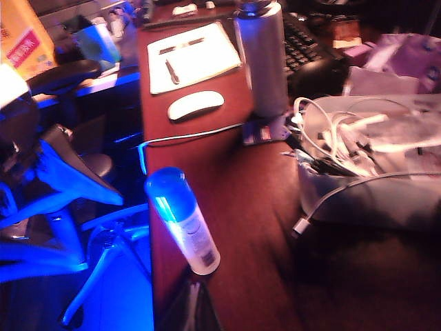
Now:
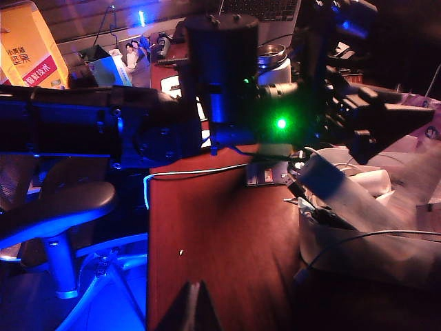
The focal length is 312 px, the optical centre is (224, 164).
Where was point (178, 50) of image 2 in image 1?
[164, 12]
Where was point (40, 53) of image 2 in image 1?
[22, 27]
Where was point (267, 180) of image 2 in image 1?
[264, 138]
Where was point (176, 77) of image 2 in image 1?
[163, 40]
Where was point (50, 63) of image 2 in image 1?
[34, 37]
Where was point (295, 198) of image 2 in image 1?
[293, 150]
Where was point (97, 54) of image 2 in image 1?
[81, 24]
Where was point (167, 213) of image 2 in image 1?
hidden
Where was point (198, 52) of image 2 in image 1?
moved
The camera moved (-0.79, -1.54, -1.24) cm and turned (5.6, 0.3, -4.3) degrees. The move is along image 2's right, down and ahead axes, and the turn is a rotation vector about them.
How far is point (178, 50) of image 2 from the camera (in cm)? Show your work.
In image 1: (164, 12)
Lens distortion: small
Corrected for the turn = (164, 12) rotated by (-5.6, -0.3, 4.3) degrees = (175, 44)
Parallax in y = 44 - 50 = -6 px, too small to triangulate
Estimated depth ≈ 119.0 cm
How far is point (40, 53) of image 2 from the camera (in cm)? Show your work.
In image 1: (22, 27)
Lens distortion: small
Corrected for the turn = (22, 27) rotated by (-5.6, -0.3, 4.3) degrees = (37, 48)
Parallax in y = 48 - 53 = -5 px, too small to triangulate
Estimated depth ≈ 112.4 cm
